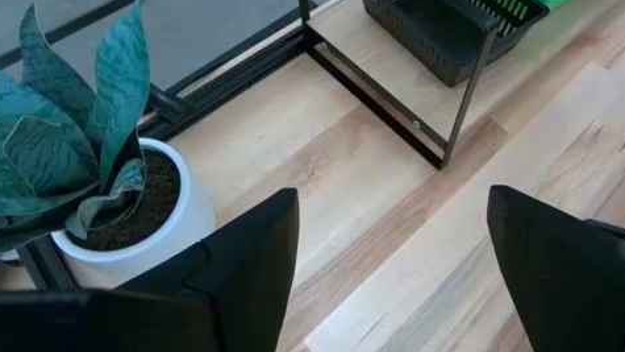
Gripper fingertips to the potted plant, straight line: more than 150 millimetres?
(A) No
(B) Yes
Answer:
B
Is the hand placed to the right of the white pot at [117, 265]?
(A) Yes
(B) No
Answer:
A
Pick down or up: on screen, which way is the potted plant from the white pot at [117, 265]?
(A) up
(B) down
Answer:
A
